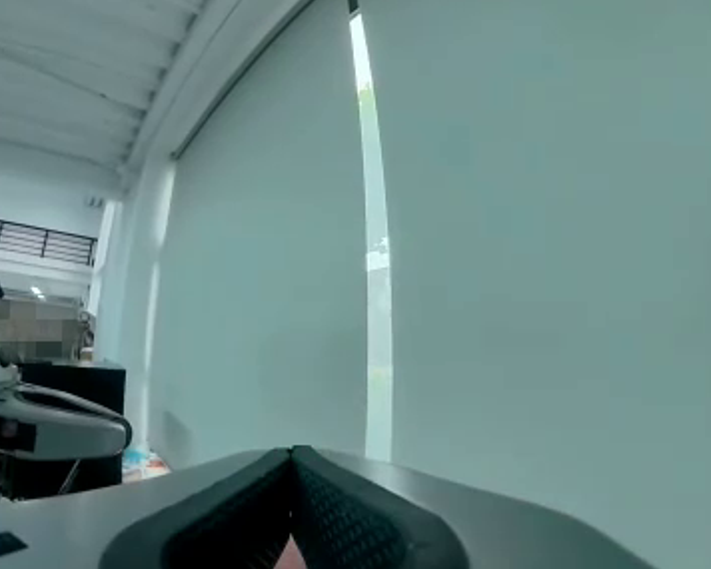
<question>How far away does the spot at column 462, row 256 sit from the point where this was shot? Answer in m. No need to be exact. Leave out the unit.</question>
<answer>0.52</answer>
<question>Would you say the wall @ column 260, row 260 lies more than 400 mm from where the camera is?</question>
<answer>yes</answer>
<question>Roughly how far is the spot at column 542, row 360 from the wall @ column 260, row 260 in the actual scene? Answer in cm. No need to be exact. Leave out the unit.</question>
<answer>79</answer>
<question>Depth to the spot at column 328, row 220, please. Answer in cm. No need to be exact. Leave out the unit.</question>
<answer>76</answer>
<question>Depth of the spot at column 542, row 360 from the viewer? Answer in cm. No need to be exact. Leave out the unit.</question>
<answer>41</answer>
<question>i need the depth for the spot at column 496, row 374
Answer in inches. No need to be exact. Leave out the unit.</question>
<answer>18</answer>
